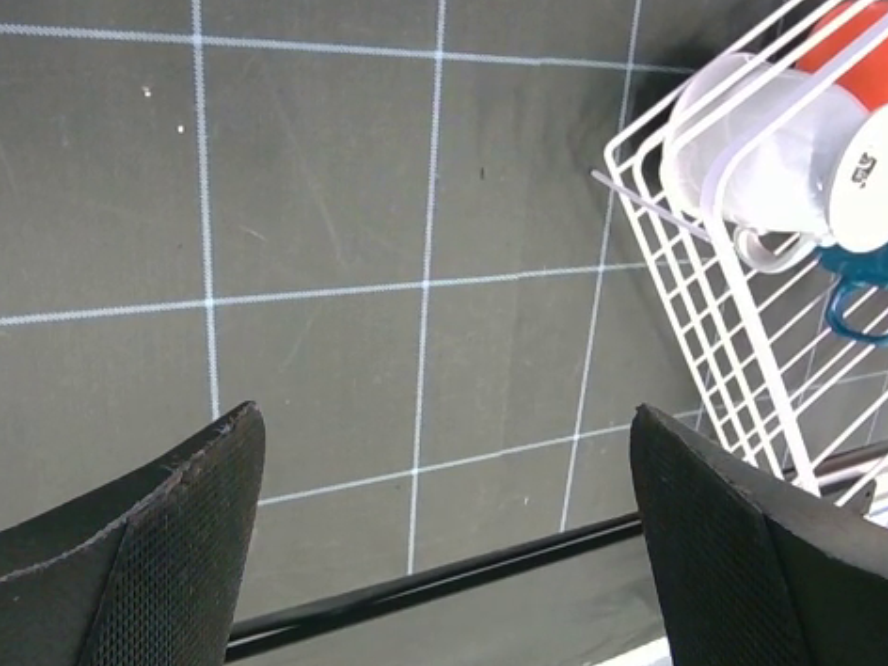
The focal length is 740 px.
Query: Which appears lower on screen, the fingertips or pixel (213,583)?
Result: Pixel (213,583)
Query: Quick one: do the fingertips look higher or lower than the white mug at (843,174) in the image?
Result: Lower
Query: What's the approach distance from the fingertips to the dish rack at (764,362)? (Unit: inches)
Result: 4.9in
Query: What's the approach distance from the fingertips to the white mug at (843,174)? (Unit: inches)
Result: 6.4in
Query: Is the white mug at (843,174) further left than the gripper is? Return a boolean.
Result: False
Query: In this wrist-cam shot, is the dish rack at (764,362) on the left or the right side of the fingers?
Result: Right
